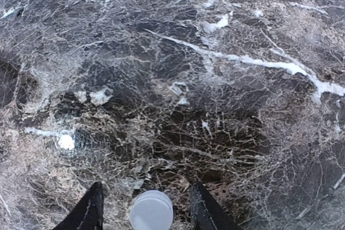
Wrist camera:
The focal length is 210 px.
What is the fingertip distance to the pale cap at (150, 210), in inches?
around 0.6 inches
